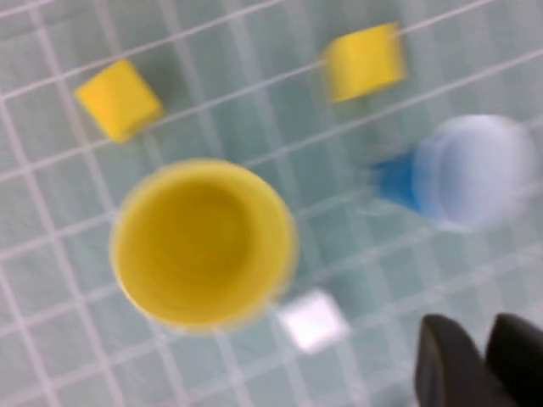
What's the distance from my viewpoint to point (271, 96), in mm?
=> 386
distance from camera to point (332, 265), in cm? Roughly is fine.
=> 40
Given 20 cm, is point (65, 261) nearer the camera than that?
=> no
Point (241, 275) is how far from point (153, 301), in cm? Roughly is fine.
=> 7
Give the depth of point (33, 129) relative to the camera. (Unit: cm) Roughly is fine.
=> 35
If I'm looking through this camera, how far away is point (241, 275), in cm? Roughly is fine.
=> 32
